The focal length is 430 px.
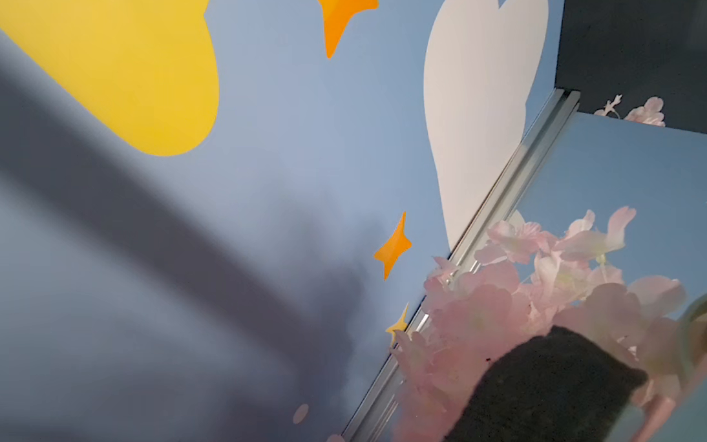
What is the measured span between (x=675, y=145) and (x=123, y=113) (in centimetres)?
65.7

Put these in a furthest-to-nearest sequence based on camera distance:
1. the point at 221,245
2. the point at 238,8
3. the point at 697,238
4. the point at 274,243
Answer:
the point at 697,238
the point at 274,243
the point at 221,245
the point at 238,8

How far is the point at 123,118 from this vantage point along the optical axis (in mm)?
184

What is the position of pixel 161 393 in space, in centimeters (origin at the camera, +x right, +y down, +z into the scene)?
(-12.6, 10.7, 25.6)

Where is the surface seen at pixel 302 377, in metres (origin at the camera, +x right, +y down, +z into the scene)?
(-0.049, 0.142, 0.403)

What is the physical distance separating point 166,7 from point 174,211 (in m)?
0.09

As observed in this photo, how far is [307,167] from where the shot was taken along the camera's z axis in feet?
1.01

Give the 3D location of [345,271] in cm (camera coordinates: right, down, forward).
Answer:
(-1.0, 4.5, 40.3)

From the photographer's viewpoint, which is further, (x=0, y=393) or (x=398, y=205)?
(x=398, y=205)

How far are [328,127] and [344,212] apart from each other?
0.08 metres

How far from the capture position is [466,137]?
524 mm

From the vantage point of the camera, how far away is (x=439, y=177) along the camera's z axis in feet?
1.64

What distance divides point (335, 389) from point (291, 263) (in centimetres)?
20.5

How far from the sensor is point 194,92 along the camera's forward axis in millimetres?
213

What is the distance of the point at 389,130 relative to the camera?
383 millimetres

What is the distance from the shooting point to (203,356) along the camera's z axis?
11.01 inches

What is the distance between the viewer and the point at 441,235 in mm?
565

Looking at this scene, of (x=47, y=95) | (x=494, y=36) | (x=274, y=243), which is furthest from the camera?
(x=494, y=36)

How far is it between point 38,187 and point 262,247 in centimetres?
15.3

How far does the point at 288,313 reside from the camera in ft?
1.14

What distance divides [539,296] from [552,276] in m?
0.01

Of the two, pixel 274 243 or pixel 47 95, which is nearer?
pixel 47 95

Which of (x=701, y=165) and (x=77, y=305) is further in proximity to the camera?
(x=701, y=165)
